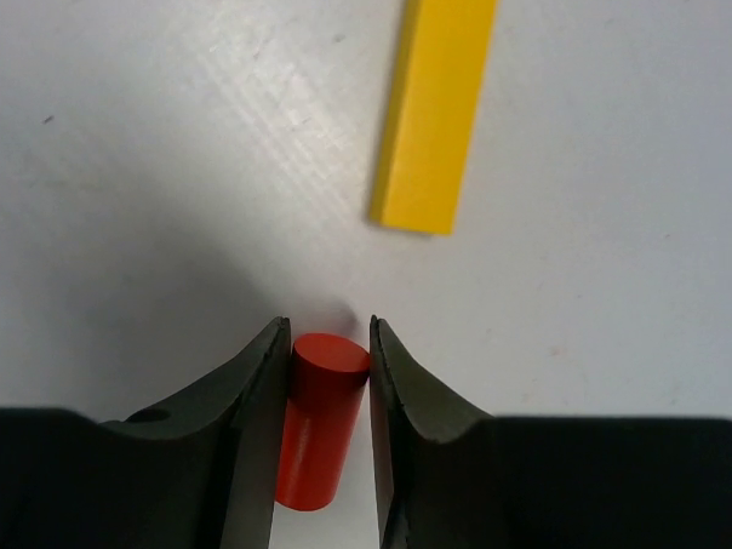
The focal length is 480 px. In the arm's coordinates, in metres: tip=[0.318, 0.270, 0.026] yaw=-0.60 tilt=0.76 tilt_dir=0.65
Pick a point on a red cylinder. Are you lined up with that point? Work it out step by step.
Red cylinder: at (320, 416)
Spot straight below the gripper: (330, 330)
Error right in the image ≈ -0.008 m
Error up in the image ≈ -0.019 m
Image right, in the arm's axes = (cos(yaw), sin(yaw)) = (cos(-0.60), sin(-0.60)) = (0.825, -0.565)
Image up, in the arm's axes = (-sin(yaw), cos(yaw)) = (0.565, 0.825)
Move = error right * image right + error up * image up = -0.008 * (0.825, -0.565) + (-0.019) * (0.565, 0.825) = (-0.017, -0.011) m
Goal = tip + move = (0.318, 0.270) + (-0.017, -0.011) = (0.301, 0.259) m
Distance to move = sqrt((-0.017)^2 + (-0.011)^2) = 0.02025 m
Lined up (within 0.02 m)? 0.02025 >= 0.02, so no
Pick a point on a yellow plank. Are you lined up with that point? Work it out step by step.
Yellow plank: at (435, 101)
Spot straight below the gripper: (330, 330)
Error right in the image ≈ 0.032 m
Error up in the image ≈ 0.070 m
Image right, in the arm's axes = (cos(yaw), sin(yaw)) = (cos(-0.60), sin(-0.60)) = (0.825, -0.565)
Image up, in the arm's axes = (-sin(yaw), cos(yaw)) = (0.565, 0.825)
Move = error right * image right + error up * image up = 0.032 * (0.825, -0.565) + 0.070 * (0.565, 0.825) = (0.066, 0.040) m
Goal = tip + move = (0.318, 0.270) + (0.066, 0.040) = (0.384, 0.310) m
Distance to move = sqrt(0.066^2 + 0.040^2) = 0.077 m
Lined up (within 0.02 m)? 0.077 >= 0.02, so no
